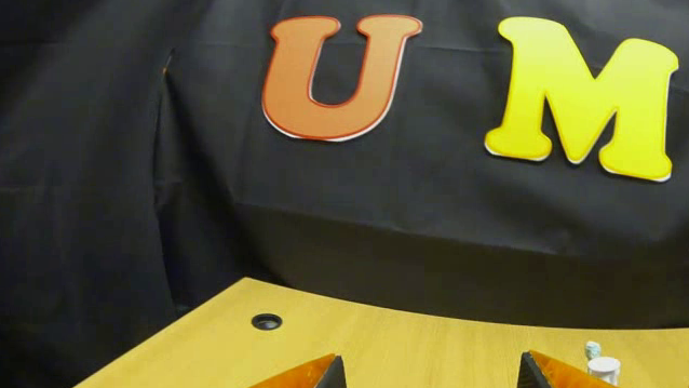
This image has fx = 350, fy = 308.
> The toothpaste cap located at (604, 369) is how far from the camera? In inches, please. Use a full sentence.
The toothpaste cap located at (604, 369) is at a depth of 8.5 in.
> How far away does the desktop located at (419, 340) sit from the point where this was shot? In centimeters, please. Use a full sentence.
The distance between the lens and the desktop located at (419, 340) is 51.8 cm.
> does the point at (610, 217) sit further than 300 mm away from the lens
Yes.
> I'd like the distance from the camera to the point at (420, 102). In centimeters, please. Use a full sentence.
In camera coordinates, the point at (420, 102) has a depth of 56.8 cm.
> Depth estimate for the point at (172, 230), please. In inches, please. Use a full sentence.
The distance from the camera to the point at (172, 230) is 29.0 in.
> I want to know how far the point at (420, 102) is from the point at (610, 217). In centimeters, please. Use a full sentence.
The direct distance between the point at (420, 102) and the point at (610, 217) works out to 39.6 cm.
